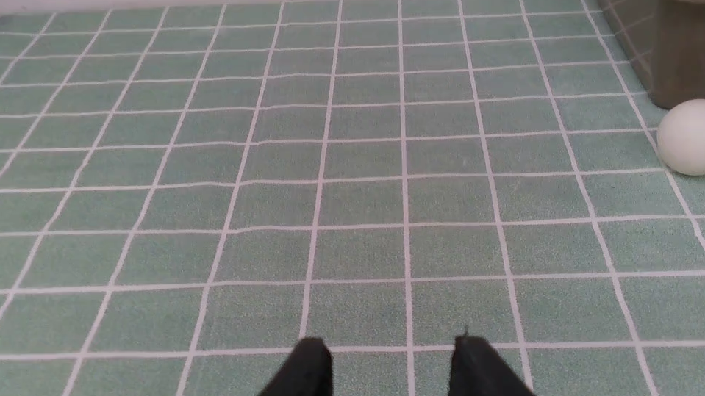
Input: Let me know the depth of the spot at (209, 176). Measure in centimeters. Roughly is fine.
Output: 38 cm.
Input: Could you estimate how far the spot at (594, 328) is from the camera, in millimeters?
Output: 277 mm.
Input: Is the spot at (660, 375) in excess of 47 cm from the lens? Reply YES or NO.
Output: NO.
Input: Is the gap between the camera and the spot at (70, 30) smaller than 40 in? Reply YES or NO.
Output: YES.
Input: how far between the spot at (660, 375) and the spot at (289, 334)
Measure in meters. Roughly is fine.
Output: 0.15 m.
